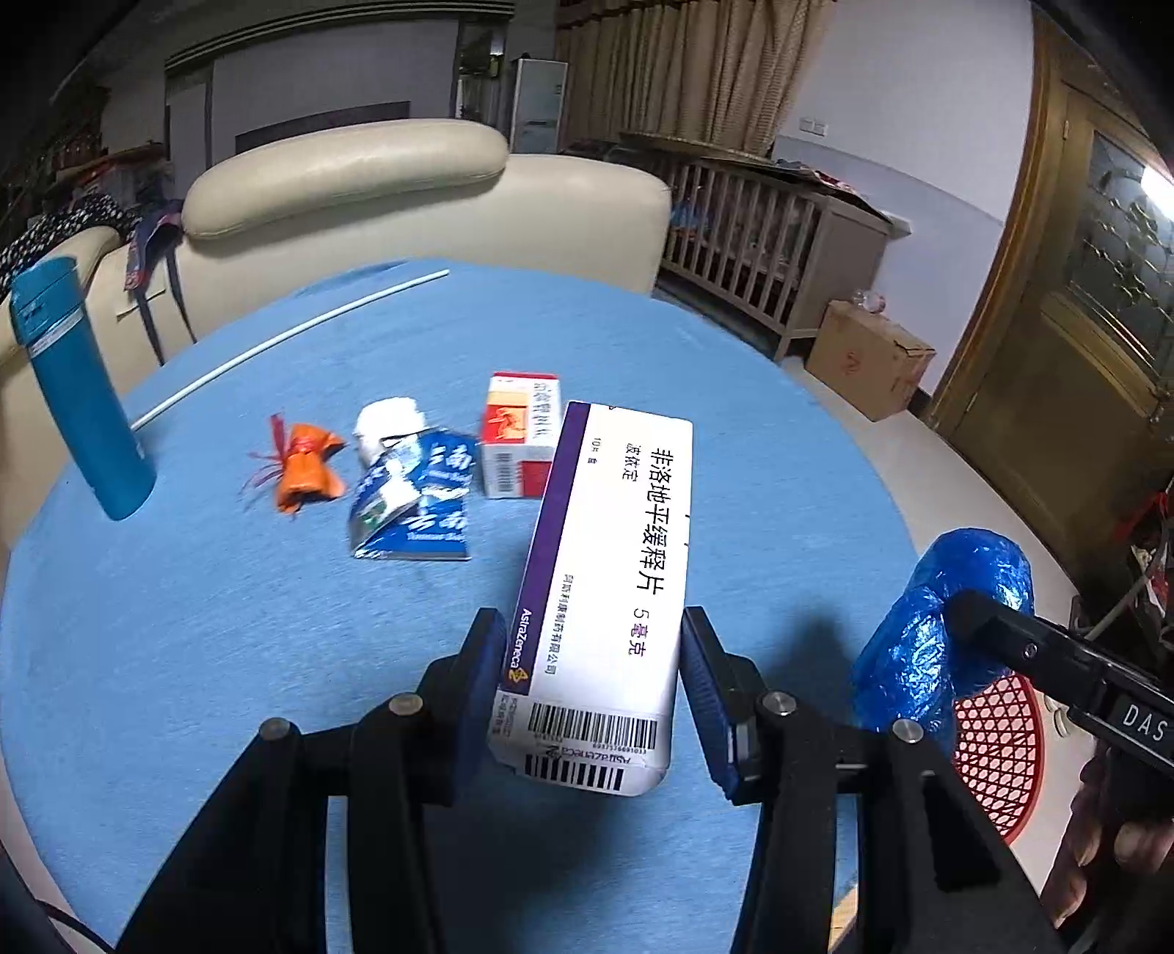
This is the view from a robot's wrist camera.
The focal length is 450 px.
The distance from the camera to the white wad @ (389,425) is 259 millimeters.
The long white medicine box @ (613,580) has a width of 44 millimeters.
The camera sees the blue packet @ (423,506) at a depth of 268 millimeters.
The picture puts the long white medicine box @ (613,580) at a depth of 120 millimeters.
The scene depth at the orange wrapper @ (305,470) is 250 millimeters.
